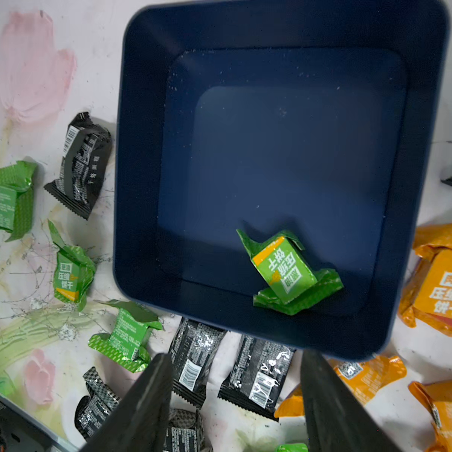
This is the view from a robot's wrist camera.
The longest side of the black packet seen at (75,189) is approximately 8 centimetres.
